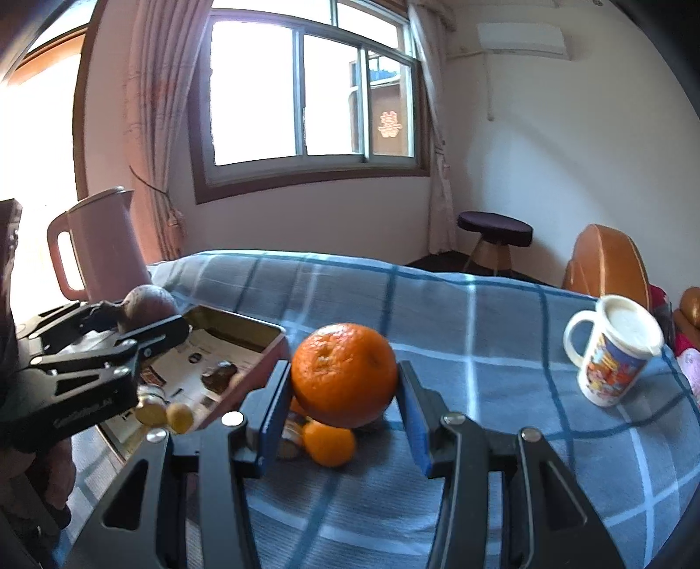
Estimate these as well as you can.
**Where in the image can you see the stool?**
column 495, row 237

**Where in the image do you see the blue checked cloth, and how far from the camera (in centimetres)?**
column 438, row 307, 30.9 centimetres

**Point to the tray, then give the depth in centimetres.**
column 245, row 324, 28.6 centimetres

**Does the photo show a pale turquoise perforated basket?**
no

